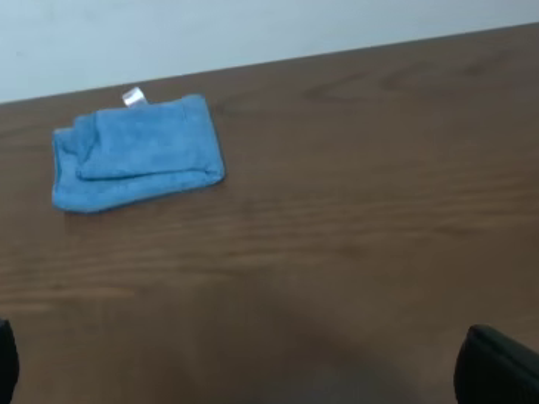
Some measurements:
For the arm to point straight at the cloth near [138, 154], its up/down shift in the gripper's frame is 11.0 centimetres down.
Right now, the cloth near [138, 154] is 37.6 centimetres from the gripper tips.
